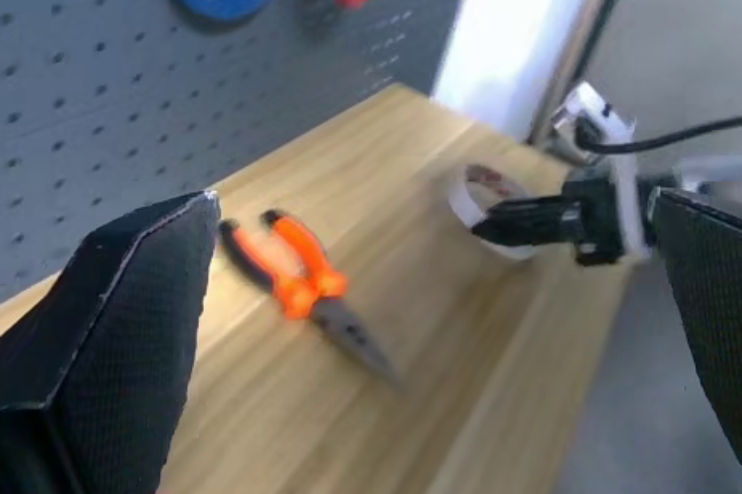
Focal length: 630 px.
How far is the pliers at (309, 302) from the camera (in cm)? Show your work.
True size ≈ 4.1 cm
Edges: (294, 319), (339, 272)
Size in the image = √((339 - 294)² + (319 - 272)²) = 65 px
Depth = focal length × true size / size in the image = 630 × 4.1 / 65 = 39.7 cm
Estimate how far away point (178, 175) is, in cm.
42.7
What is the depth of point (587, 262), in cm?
42.4
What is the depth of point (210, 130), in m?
0.436
